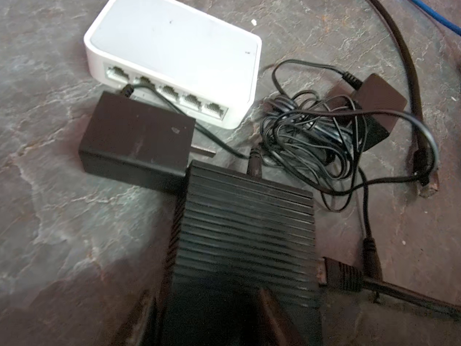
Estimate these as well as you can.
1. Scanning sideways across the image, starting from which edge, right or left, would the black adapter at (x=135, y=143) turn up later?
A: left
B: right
B
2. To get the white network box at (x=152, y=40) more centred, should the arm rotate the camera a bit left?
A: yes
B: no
A
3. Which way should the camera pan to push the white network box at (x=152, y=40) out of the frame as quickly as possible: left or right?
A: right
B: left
A
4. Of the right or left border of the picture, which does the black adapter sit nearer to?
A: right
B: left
B
